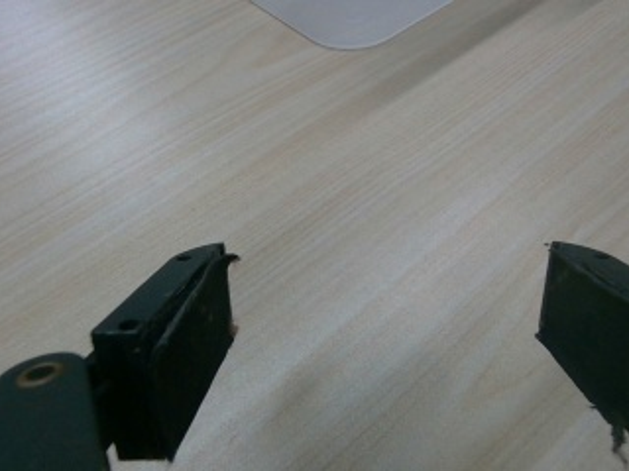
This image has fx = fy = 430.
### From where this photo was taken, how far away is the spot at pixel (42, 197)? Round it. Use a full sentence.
The camera sees the spot at pixel (42, 197) at a depth of 18cm.

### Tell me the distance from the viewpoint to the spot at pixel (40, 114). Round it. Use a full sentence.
From where the picture was taken, the spot at pixel (40, 114) is about 22cm away.

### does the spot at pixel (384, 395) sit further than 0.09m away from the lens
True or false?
true

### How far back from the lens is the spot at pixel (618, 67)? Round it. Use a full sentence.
Measured from the camera, the spot at pixel (618, 67) is 19cm away.

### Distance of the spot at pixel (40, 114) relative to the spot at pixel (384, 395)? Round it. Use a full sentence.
A straight line from the spot at pixel (384, 395) to the spot at pixel (40, 114) would be 21cm long.

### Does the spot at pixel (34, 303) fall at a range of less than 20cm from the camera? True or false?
true

